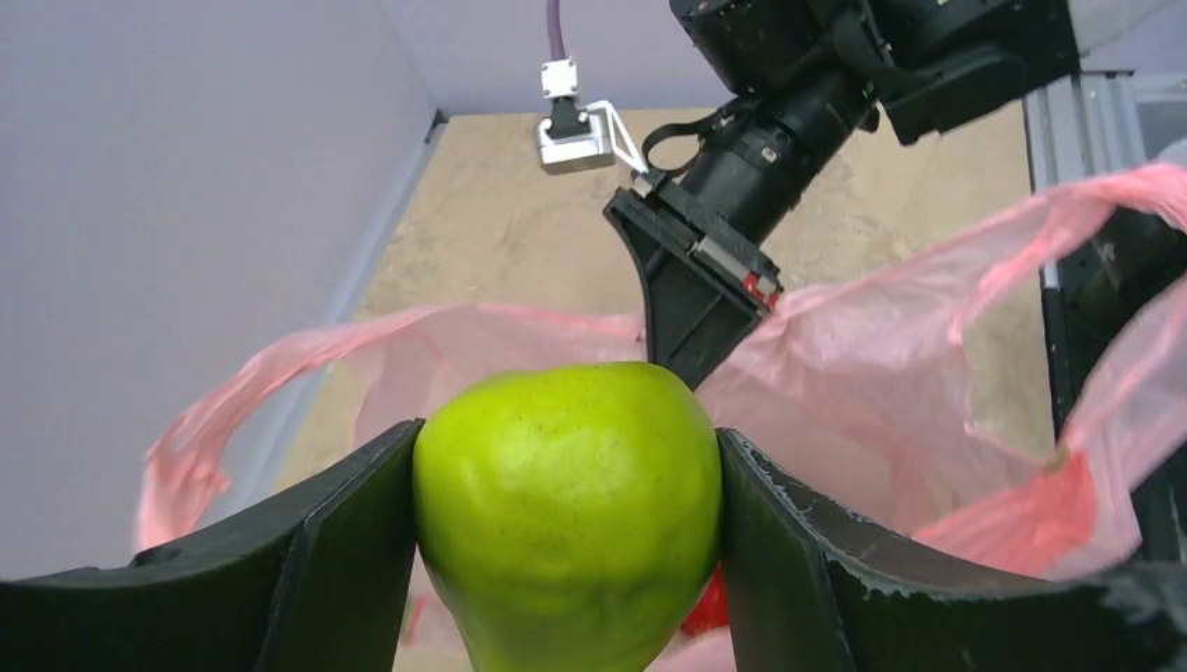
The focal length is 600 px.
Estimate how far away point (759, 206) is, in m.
0.306
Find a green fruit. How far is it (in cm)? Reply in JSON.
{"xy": [567, 511], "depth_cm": 10.0}
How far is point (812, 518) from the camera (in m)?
0.089
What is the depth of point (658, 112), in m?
0.760
